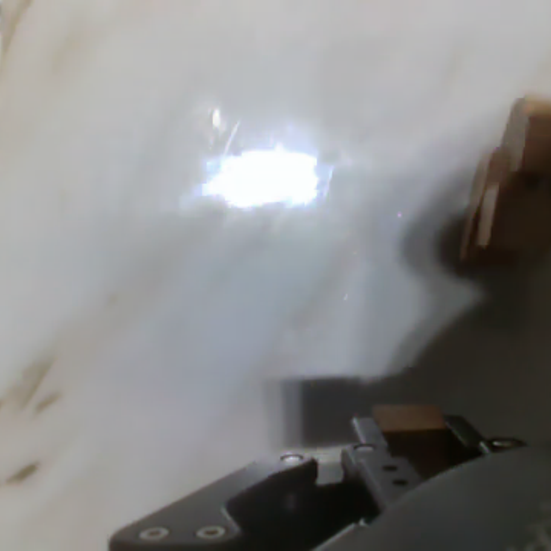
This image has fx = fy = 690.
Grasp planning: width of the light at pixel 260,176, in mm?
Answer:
Best guess: 21 mm.
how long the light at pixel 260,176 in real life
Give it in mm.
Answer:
It's 45 mm long.
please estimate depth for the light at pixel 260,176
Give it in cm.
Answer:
The camera is 27.4 cm from the light at pixel 260,176.
